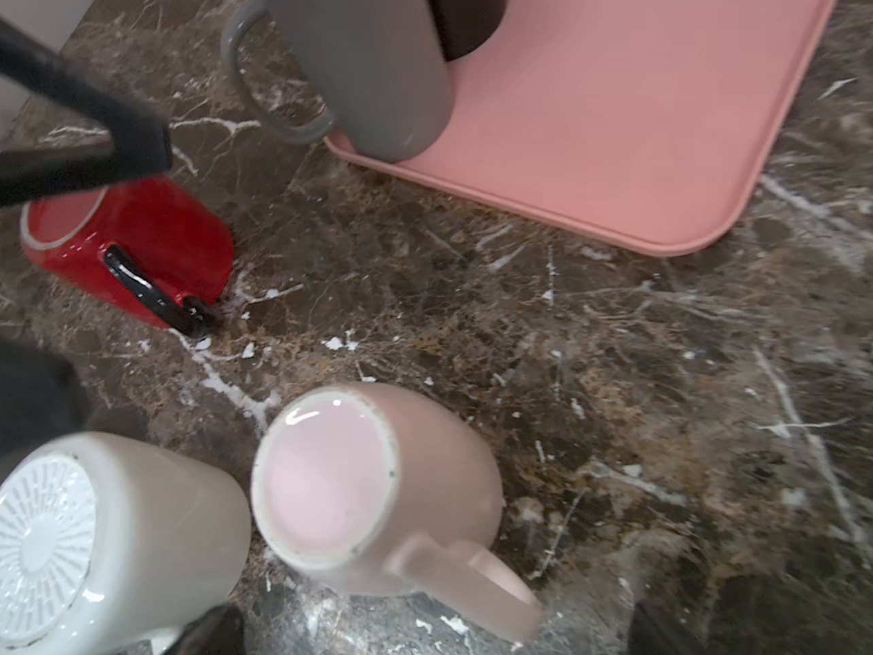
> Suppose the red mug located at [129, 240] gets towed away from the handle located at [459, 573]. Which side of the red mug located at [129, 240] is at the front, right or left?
Left.
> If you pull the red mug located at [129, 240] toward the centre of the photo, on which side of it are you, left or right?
Right.
